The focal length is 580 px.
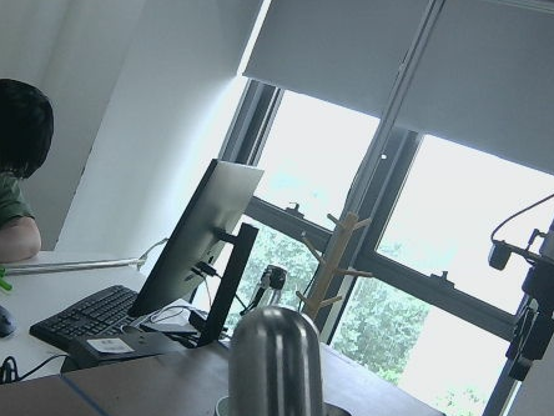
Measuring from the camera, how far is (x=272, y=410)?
144 mm

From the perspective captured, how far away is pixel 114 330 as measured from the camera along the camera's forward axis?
1224 mm

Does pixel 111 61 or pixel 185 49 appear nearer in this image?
pixel 111 61

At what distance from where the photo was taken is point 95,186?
2444mm

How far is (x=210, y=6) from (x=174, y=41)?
10.53 inches

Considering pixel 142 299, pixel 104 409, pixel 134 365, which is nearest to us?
pixel 104 409

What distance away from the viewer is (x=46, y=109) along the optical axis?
136.3cm

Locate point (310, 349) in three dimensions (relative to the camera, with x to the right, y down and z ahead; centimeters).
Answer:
(0.9, 3.8, 15.7)

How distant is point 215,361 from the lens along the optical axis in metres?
1.071

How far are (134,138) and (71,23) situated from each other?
55.0 centimetres

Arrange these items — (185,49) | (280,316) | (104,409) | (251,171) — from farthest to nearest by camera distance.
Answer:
(185,49) → (251,171) → (104,409) → (280,316)

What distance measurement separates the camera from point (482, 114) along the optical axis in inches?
98.77

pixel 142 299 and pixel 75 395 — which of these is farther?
pixel 142 299

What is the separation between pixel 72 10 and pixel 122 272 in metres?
1.325

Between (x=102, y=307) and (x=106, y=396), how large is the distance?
566 mm

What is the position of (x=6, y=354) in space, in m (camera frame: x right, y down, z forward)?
(-0.473, 0.256, 0.991)

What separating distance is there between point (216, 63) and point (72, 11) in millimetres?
728

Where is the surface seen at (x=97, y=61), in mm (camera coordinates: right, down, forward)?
(-742, -606, 2359)

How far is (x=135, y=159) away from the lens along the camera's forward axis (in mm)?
2602

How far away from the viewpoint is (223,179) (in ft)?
3.590

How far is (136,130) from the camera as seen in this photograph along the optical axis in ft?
8.324

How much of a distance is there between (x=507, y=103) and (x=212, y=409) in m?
2.039

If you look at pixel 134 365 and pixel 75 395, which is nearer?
pixel 75 395
